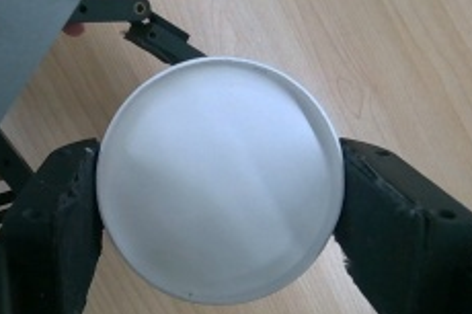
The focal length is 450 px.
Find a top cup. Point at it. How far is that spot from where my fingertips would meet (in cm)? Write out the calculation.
Where the fingertips would meet: pixel (213, 171), depth: about 11.2 cm
Top cup: pixel (216, 179), depth: about 9.3 cm
Forward = object depth - fingertip depth = 9.3 - 11.2 = -1.9 cm
Right of the fingertips: about -0.1 cm
Down from the fingertips: about 0.1 cm
Total distance = sqrt(forward^2 + right^2 + down^2) = sqrt((-1.9)^2 + (-0.1)^2 + 0.1^2) = 1.9 cm
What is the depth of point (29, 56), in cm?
12.7
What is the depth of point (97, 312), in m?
0.303
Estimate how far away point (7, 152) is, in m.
0.174
